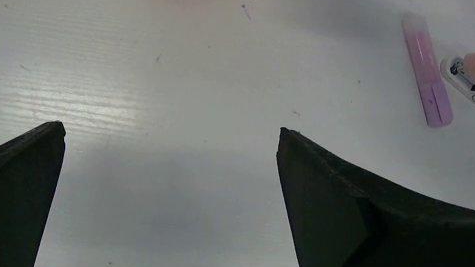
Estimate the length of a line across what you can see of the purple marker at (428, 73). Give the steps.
Physical size ≈ 12.0 cm
Edge pixels: (413, 16), (442, 126)
Size in the image = √((442 - 413)² + (126 - 16)²) = 114 px
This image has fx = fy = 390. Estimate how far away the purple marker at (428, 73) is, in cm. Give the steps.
Depth = focal length · physical size / size in the image = 390 · 12.0 / 114 = 41.1 cm
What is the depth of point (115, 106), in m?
0.35
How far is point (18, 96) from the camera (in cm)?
33.6
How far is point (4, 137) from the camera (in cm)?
33.0
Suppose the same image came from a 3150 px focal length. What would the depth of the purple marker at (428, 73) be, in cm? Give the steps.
Depth = focal length · physical size / size in the image = 3150 · 12.0 / 114 = 331.6 cm
